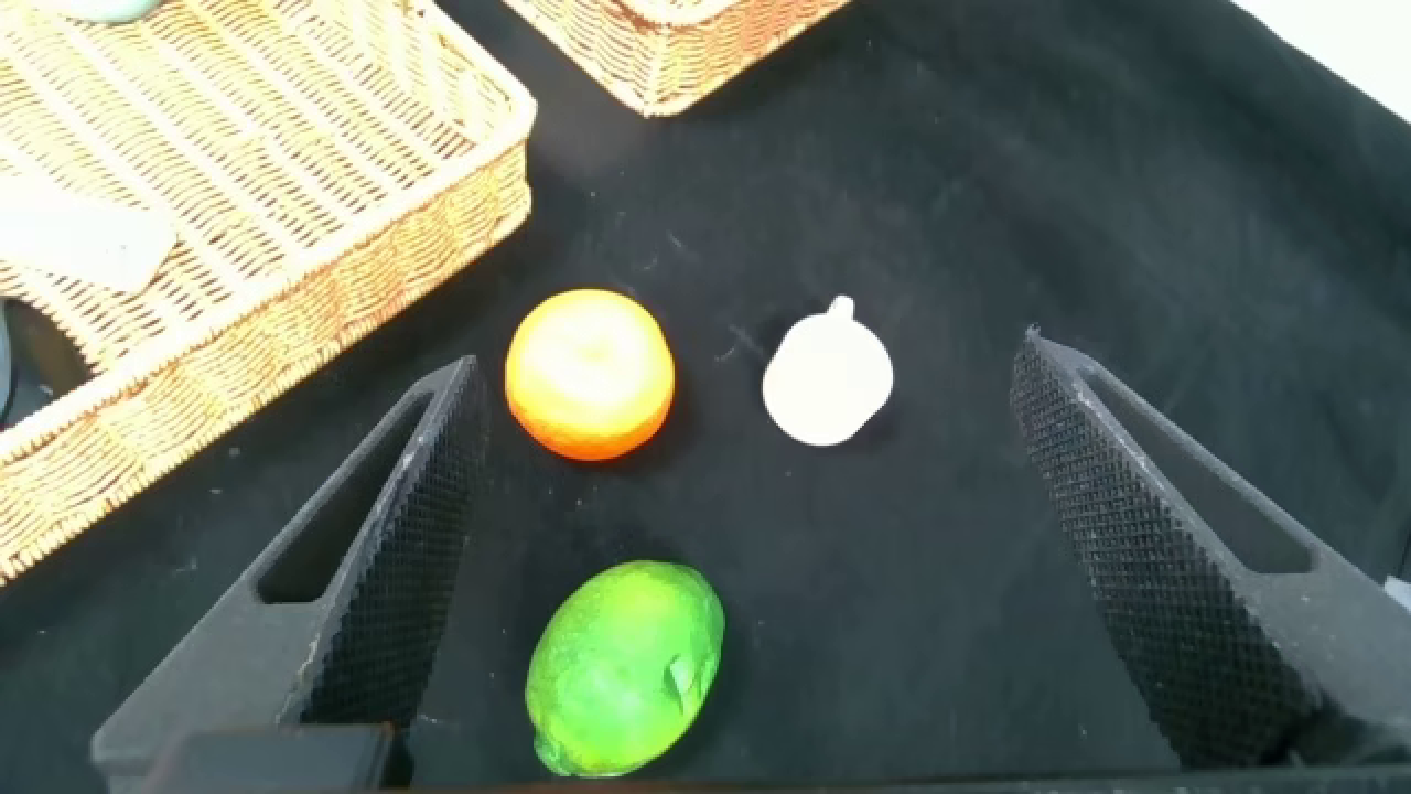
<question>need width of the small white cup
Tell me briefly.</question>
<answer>About 6.0 cm across.</answer>
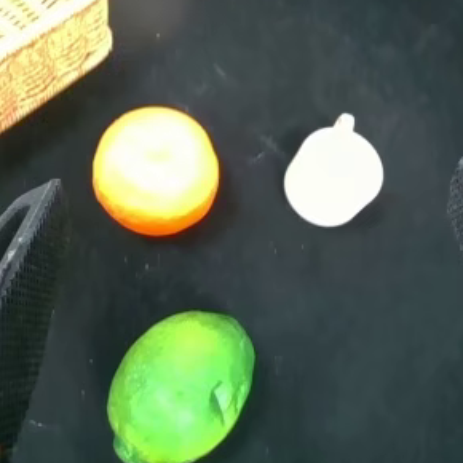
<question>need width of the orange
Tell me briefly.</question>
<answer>About 7.0 cm across.</answer>
